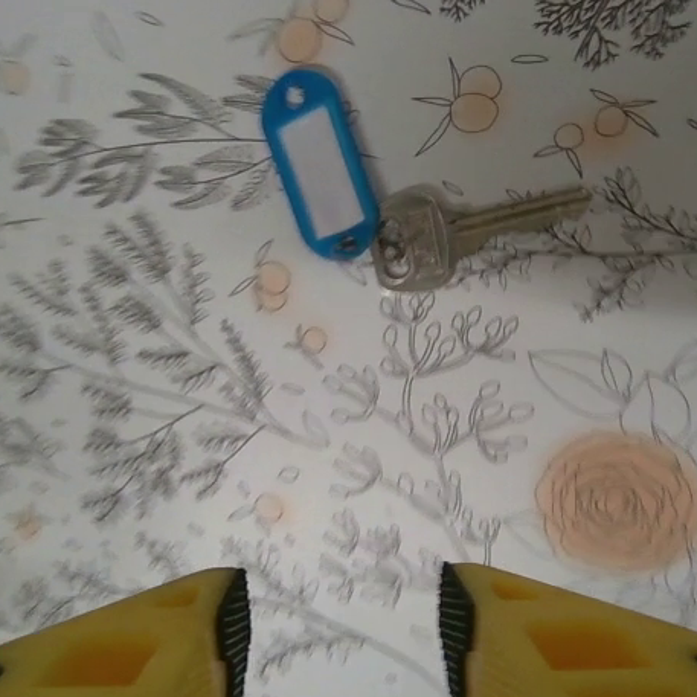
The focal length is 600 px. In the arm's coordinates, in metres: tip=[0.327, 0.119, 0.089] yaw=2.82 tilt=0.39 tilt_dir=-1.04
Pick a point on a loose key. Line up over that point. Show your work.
Loose key: pixel (462, 229)
Where the gripper would land: (421, 447)
Offset right in the image: about 0.010 m
Offset up in the image: about 0.058 m
Image right, in the arm's axes = (cos(yaw), sin(yaw)) = (cos(2.82), sin(2.82)) = (-0.949, 0.316)
Image up, in the arm's axes = (-sin(yaw), cos(yaw)) = (-0.316, -0.949)
Move = offset right * image right + offset up * image up = 0.010 * (-0.949, 0.316) + 0.058 * (-0.316, -0.949) = (-0.028, -0.052) m
New position = tip + move = (0.327, 0.119) + (-0.028, -0.052) = (0.299, 0.067) m
Length of the move = sqrt((-0.028)^2 + (-0.052)^2) = 0.059 m
Already lined up (within 0.02 m)? 0.059 >= 0.02, so no
